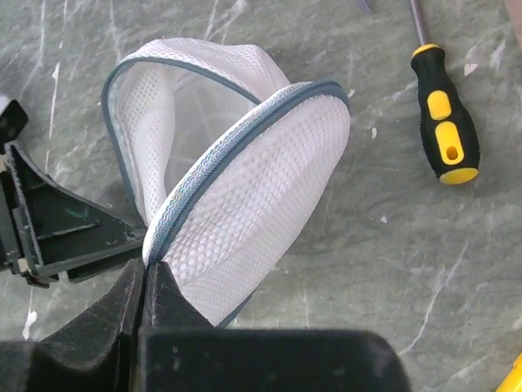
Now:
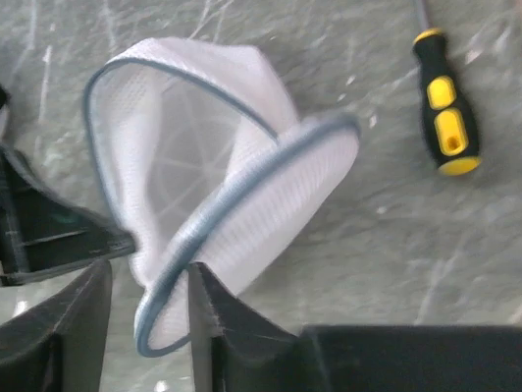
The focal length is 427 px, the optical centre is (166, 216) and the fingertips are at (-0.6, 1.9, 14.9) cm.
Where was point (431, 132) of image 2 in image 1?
[431, 142]
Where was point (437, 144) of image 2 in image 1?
[437, 155]
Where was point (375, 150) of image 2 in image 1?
[376, 161]
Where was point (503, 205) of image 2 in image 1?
[504, 213]
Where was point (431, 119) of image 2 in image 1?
[431, 130]
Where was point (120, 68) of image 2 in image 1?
[130, 69]
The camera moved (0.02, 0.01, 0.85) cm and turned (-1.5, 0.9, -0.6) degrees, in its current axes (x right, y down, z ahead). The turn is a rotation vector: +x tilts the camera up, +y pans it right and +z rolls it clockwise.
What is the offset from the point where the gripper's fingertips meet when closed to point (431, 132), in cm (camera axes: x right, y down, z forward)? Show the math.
Same point in image 1: (431, 142)
Lens distortion: small
With the camera's turn undone = (431, 142) rotated by (1.5, -0.9, 0.6) degrees = (424, 134)
Shift in x = 424 - 431 = -7 px, too small to triangulate
Depth ≈ 27.3 cm
Right of the camera ≈ 17.1 cm
Down from the camera ≈ -5.4 cm
From the fingertips = (right, down, depth) - fingertips = (17.1, -5.4, 27.3) - (-0.6, 1.9, 14.9) = (17.7, -7.3, 12.4) cm
Between the fingers? no
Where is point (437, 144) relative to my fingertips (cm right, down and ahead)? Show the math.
Same point in image 1: (437, 155)
Lens distortion: small
With the camera's turn undone = (437, 155) rotated by (1.5, -0.9, 0.6) degrees = (429, 147)
Shift in x = 429 - 437 = -8 px, too small to triangulate
Depth ≈ 26.8 cm
Right of the camera ≈ 17.2 cm
Down from the camera ≈ -4.5 cm
From the fingertips = (right, down, depth) - fingertips = (17.2, -4.5, 26.8) - (-0.6, 1.9, 14.9) = (17.8, -6.4, 11.9) cm
Between the fingers? no
